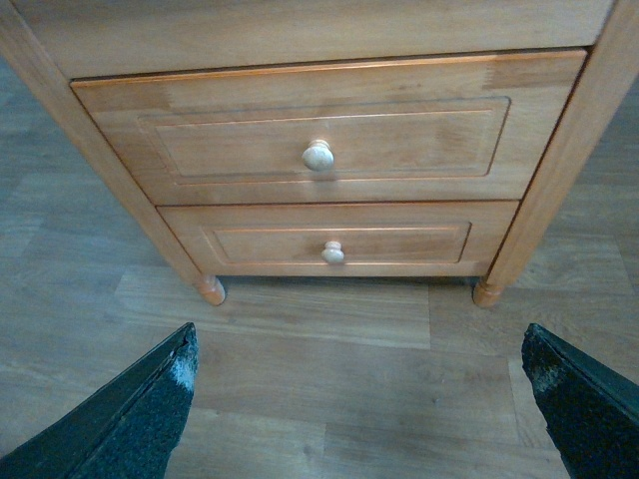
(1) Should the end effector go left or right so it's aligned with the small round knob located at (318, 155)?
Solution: left
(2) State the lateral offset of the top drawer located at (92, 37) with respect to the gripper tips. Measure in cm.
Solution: left by 16.7
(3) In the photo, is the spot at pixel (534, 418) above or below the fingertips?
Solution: below
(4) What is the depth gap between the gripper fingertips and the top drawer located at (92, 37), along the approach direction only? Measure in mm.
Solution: 231
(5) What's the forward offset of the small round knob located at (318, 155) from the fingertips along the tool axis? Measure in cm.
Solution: 23.6
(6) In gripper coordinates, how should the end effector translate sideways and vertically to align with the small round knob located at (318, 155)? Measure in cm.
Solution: left by 1.1, down by 2.8
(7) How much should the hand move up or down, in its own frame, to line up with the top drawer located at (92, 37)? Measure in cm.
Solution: up by 5.7
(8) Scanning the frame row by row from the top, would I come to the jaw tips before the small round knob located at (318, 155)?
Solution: no
